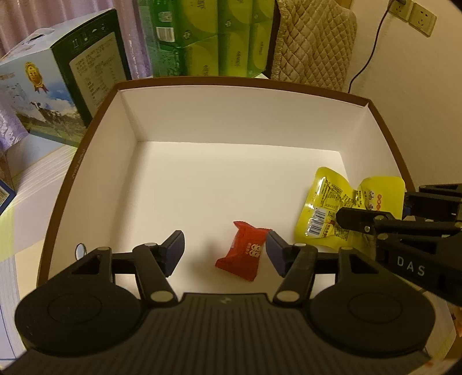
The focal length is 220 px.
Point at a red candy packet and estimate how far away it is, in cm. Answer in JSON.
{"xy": [241, 261], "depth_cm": 22.0}
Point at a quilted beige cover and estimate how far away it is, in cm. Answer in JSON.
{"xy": [316, 33], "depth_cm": 45.6}
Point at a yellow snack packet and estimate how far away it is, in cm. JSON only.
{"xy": [331, 193], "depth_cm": 19.1}
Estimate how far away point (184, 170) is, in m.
0.299
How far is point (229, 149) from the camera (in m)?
0.321
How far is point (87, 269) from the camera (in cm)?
7.4
